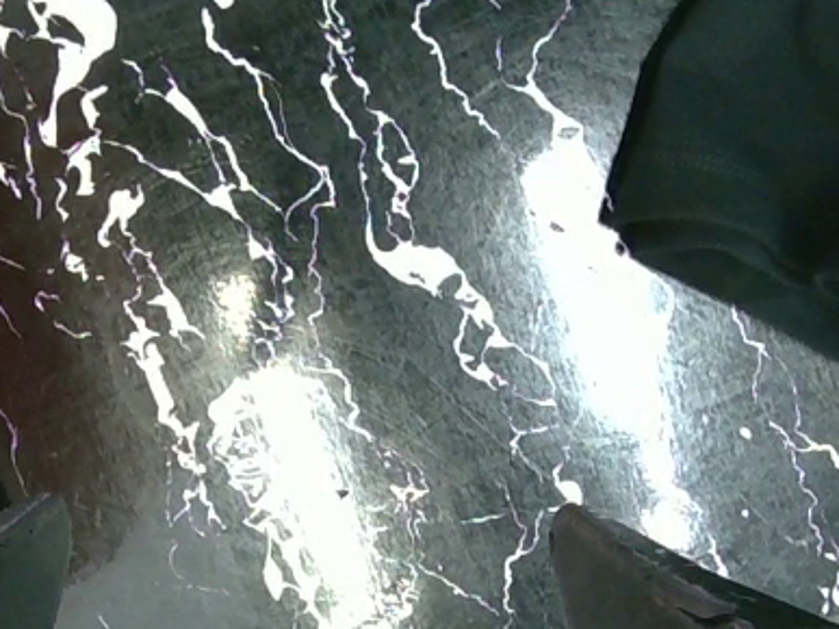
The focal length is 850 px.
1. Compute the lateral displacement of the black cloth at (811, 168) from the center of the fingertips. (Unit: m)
0.155 meters to the right
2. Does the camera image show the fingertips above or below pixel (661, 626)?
above
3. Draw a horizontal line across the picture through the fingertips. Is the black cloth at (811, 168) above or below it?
above
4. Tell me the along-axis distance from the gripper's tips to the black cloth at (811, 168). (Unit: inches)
5.8 inches
